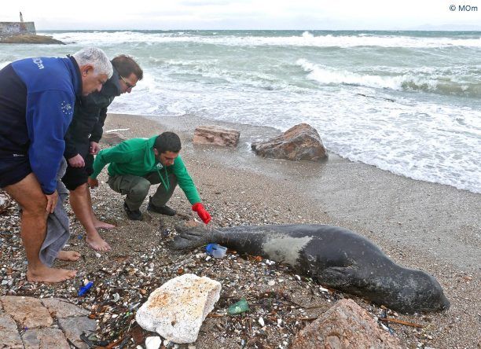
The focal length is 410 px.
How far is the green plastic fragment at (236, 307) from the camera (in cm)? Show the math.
Opposite edges: (227, 311), (248, 303)
Actual size ≈ 16.7 cm
Size in the image = sqrt((248 - 227)^2 + (311 - 303)^2) = 22 px
Depth = focal length * actual size / size in the image = 410 * 16.7 / 22 = 311.2 cm
